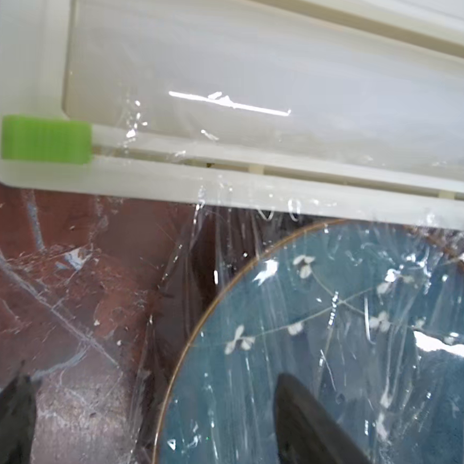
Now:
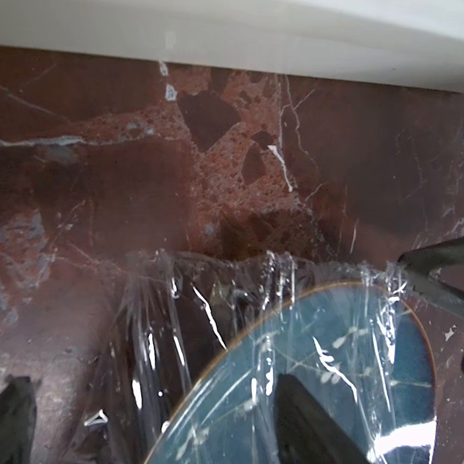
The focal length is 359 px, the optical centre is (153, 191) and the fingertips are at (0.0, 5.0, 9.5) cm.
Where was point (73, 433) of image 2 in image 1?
[145, 323]
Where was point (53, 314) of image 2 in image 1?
[131, 225]
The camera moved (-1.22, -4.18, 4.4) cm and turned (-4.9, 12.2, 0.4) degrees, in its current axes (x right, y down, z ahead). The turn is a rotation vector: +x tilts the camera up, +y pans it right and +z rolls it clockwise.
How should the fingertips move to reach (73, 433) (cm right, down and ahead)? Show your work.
Same point in image 1: (145, 323)
Lens distortion: small
With the camera's turn undone = (145, 323) rotated by (4.9, -12.2, -0.4) degrees = (69, 292)
Shift in y = 292 - 433 = -141 px
Pixels from centre = 292 - 191 = 101 px
Depth = (focal length × move down - pixels from centre × move ahead) / shift = (359 × (-4.18) - 101 × 4.4) / (-141) = (-1500.62 - 444.4) / (-141) = -1945.02 / (-141) = 13.8 cm
Right of the camera ≈ -3.1 cm
Down from the camera ≈ 8.7 cm
Offset = (right, down, depth) - fingertips = (-3.1, 8.7, 13.8) - (0.0, 5.0, 9.5) = (-3.1, 3.7, 4.3) cm
Between the fingers? no
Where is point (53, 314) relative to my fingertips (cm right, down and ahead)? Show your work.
Same point in image 1: (131, 225)
Lens distortion: small
With the camera's turn undone = (131, 225) rotated by (4.9, -12.2, -0.4) degrees = (52, 195)
Shift in y = 195 - 314 = -119 px
Pixels from centre = 195 - 191 = 4 px
Depth = (focal length × move down - pixels from centre × move ahead) / shift = (359 × (-4.18) - 4 × 4.4) / (-119) = (-1500.62 - 17.6) / (-119) = -1518.22 / (-119) = 12.8 cm
Right of the camera ≈ -3.6 cm
Down from the camera ≈ 4.1 cm
Offset = (right, down, depth) - fingertips = (-3.6, 4.1, 12.8) - (0.0, 5.0, 9.5) = (-3.6, -0.9, 3.3) cm
Between the fingers? no
